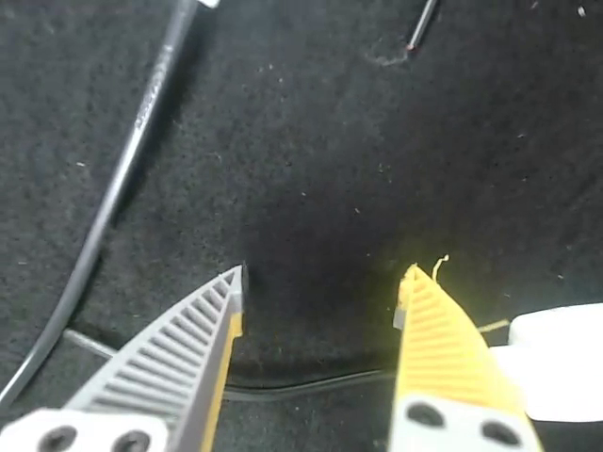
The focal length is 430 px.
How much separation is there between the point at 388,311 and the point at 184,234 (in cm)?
6.5

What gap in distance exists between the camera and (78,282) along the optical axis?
4.76 inches

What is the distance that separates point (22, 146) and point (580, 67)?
0.143m

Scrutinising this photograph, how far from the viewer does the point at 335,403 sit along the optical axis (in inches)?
5.50

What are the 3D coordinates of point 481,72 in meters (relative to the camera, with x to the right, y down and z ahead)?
(0.048, -0.037, 0.108)

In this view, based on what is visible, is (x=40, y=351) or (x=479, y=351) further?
(x=40, y=351)

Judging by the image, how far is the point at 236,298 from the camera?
0.109m

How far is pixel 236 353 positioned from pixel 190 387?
0.051 metres

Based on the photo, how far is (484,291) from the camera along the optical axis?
0.423 ft

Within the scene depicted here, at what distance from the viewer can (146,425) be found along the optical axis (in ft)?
0.228

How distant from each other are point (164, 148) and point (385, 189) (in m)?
0.060

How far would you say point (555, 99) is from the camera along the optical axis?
4.37 inches

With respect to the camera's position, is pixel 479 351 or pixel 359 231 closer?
pixel 479 351

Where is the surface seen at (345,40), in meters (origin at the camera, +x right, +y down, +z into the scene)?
(0.013, -0.043, 0.104)

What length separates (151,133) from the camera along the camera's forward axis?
0.107 m

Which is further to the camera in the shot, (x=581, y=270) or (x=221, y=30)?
(x=581, y=270)

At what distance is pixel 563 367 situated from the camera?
4.74 inches

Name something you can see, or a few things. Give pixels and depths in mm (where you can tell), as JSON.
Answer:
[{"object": "grey cable", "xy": [123, 180]}, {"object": "white block", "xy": [556, 358], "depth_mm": 120}]
